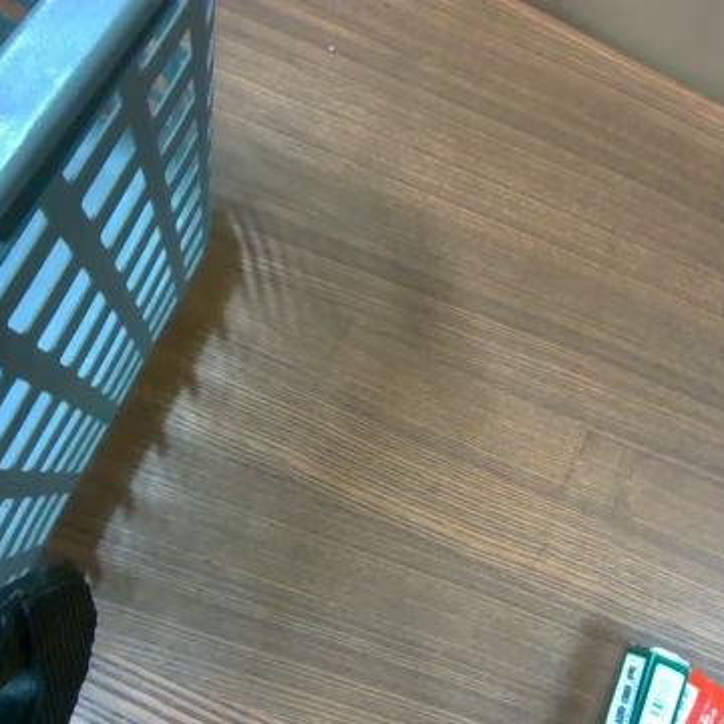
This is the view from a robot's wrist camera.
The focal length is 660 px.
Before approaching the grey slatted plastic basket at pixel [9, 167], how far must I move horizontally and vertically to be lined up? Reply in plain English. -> The sideways and vertical offset from the gripper's axis to the grey slatted plastic basket at pixel [9, 167] is 7.4 centimeters to the left and 5.2 centimeters up.
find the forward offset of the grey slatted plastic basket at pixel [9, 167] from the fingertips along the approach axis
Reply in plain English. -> Along the gripper's pointing direction, the grey slatted plastic basket at pixel [9, 167] lies ahead of the fingertips by 5.1 centimeters.
